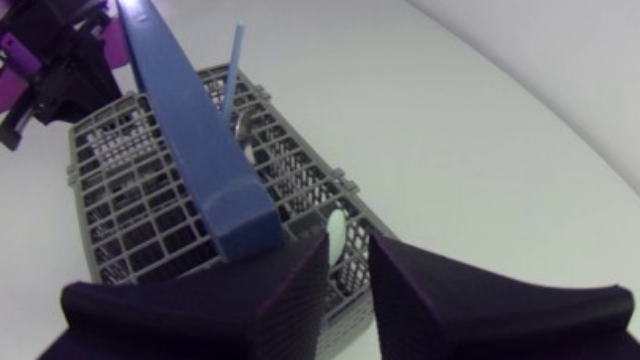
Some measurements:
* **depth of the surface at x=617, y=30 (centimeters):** 31
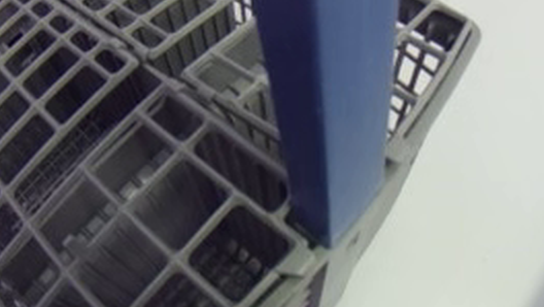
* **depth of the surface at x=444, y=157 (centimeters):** 24
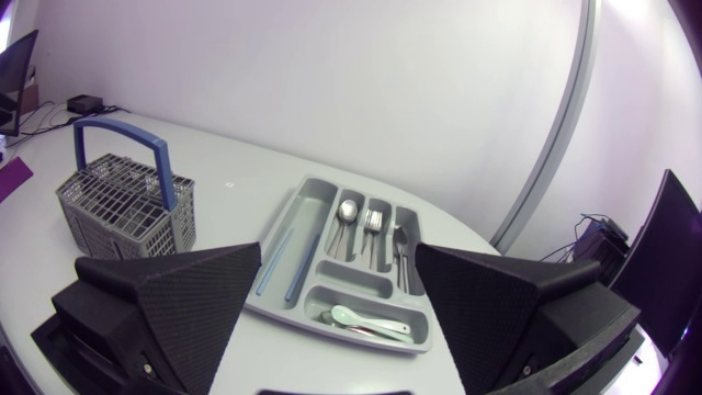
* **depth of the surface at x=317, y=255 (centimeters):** 38
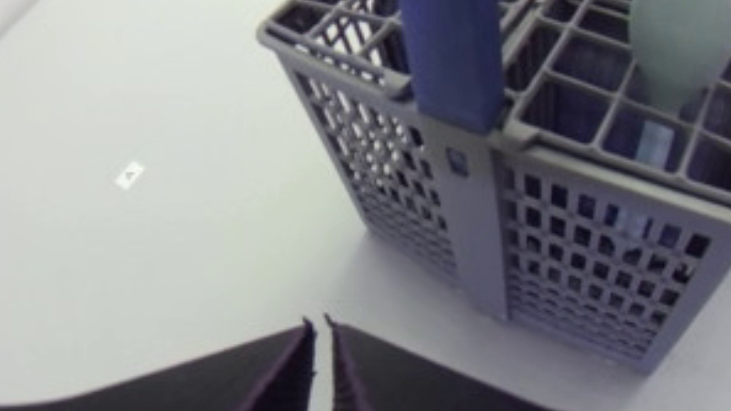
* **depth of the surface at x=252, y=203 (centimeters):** 28
